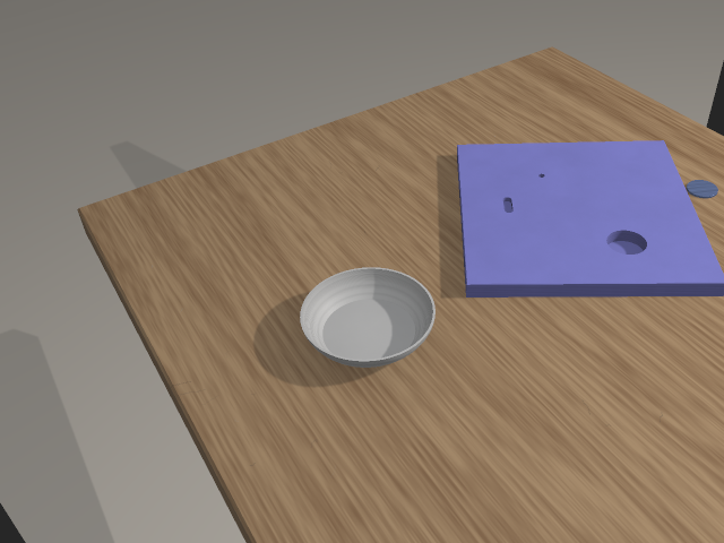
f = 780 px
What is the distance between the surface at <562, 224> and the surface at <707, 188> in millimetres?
140 mm
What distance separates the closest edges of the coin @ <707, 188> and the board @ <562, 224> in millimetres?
7 mm
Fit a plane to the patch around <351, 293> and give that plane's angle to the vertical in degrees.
43°
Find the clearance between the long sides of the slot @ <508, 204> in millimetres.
7 mm
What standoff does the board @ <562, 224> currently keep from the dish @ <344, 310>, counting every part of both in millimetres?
33 mm
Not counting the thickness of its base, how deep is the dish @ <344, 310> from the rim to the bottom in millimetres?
18 mm
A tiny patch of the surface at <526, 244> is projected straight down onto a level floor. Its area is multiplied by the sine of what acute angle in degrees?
90°
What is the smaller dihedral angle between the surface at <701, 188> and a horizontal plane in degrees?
0°
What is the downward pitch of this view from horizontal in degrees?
41°
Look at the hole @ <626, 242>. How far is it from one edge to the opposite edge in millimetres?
29 mm
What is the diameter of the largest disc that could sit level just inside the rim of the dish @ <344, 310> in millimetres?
88 mm
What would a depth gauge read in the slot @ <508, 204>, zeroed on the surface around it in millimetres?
4 mm
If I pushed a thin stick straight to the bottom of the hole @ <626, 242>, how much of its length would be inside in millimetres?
10 mm
